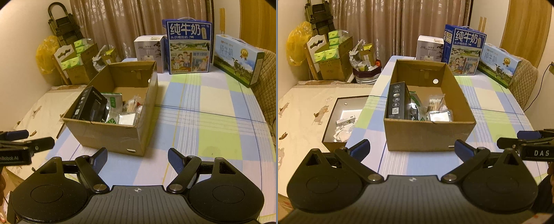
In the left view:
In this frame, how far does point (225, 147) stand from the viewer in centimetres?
31.3

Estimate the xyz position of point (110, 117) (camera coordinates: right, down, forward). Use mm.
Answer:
(-84, -6, 398)

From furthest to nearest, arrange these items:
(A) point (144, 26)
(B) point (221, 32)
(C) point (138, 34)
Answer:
(C) point (138, 34) > (A) point (144, 26) > (B) point (221, 32)

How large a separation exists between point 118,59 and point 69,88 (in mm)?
653

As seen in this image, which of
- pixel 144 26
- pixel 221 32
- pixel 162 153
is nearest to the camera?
pixel 162 153

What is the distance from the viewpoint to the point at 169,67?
0.596 m

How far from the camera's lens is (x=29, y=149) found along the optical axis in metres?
0.122

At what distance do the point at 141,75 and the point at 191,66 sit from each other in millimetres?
276

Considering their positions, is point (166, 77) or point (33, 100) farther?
point (33, 100)

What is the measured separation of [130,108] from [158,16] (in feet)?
4.721

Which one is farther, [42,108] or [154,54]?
[42,108]

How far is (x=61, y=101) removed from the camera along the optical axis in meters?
1.167

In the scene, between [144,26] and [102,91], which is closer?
[102,91]

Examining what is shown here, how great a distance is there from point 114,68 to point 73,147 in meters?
0.367

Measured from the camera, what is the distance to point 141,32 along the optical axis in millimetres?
1346

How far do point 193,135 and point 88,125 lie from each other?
0.980 feet

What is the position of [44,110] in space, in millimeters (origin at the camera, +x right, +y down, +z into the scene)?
(-1032, -104, 1154)

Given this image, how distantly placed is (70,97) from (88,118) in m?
1.015

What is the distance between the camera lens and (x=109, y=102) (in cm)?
42.8

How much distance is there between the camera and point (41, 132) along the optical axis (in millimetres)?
910

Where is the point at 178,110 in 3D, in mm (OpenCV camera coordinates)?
(145, -30, 447)

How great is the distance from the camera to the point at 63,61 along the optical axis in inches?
44.75

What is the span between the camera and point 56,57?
3.810 ft
